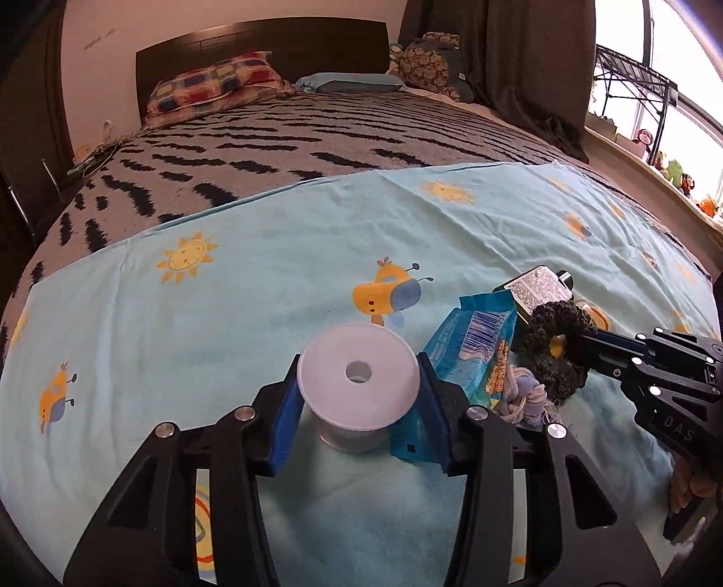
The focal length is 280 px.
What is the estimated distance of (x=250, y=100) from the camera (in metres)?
0.890

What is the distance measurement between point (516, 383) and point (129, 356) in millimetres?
243

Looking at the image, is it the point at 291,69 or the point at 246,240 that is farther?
the point at 291,69

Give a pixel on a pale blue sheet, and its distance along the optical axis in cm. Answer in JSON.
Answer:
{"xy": [271, 280], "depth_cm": 19.7}

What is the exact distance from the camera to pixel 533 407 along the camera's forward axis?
0.112m

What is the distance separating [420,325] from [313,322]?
0.220ft

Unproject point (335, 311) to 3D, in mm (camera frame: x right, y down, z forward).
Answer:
(-17, 13, 178)

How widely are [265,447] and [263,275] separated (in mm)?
153

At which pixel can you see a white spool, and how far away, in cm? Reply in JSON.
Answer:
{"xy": [358, 389], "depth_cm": 10.0}

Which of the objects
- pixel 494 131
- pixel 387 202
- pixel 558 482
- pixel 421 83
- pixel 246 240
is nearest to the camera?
pixel 558 482

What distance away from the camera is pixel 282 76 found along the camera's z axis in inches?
44.25

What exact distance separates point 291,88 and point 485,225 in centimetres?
117.2

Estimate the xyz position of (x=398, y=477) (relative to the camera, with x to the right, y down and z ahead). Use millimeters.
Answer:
(17, 88, 109)

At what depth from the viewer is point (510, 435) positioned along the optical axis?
0.063 meters

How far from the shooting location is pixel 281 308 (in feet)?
0.589

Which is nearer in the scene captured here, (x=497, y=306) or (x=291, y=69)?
(x=497, y=306)

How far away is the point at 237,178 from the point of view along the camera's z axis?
339mm

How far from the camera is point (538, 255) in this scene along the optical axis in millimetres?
219

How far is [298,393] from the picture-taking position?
0.324ft
